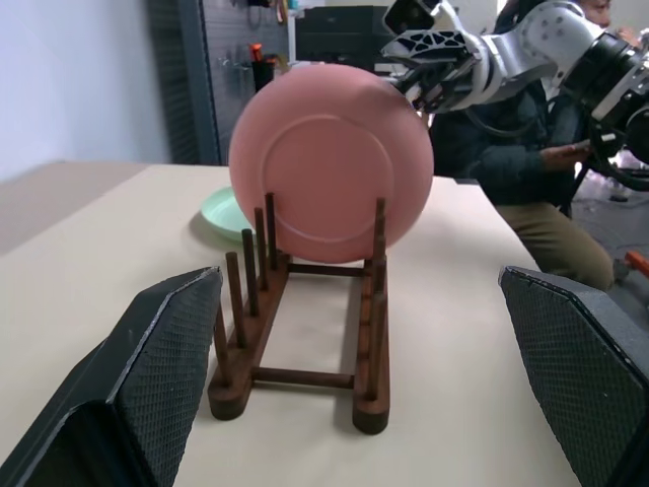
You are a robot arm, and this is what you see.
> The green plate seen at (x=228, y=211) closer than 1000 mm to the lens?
Yes
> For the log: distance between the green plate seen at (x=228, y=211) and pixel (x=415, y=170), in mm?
296
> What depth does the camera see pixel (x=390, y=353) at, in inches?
12.4
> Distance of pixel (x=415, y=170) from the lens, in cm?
34.1
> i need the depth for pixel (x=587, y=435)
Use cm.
6.9
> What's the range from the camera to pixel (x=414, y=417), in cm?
26.1
